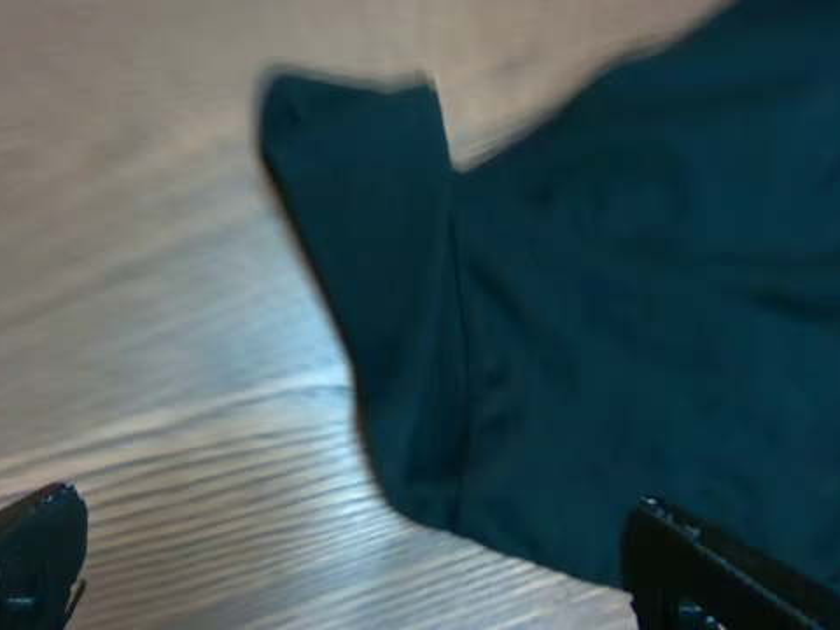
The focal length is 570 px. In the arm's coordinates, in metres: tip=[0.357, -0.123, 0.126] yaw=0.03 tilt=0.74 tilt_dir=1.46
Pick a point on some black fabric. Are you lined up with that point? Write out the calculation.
Black fabric: pixel (623, 300)
Where the gripper would land if lowered straight down: (312, 492)
Gap right in the picture ~ 0.138 m
Gap up in the picture ~ 0.083 m
Picture right, in the arm's axes = (cos(yaw), sin(yaw)) = (cos(0.03), sin(0.03)) = (1.000, 0.030)
Picture up, in the arm's axes = (-sin(yaw), cos(yaw)) = (-0.030, 1.000)
Move = gap right * picture right + gap up * picture up = 0.138 * (1.000, 0.030) + 0.083 * (-0.030, 1.000) = (0.136, 0.087) m
New position = tip + move = (0.357, -0.123) + (0.136, 0.087) = (0.493, -0.036) m
Length of the move = sqrt(0.136**2 + 0.087**2) = 0.161 m
Lined up (within 0.02 m)? 0.161 >= 0.02, so no
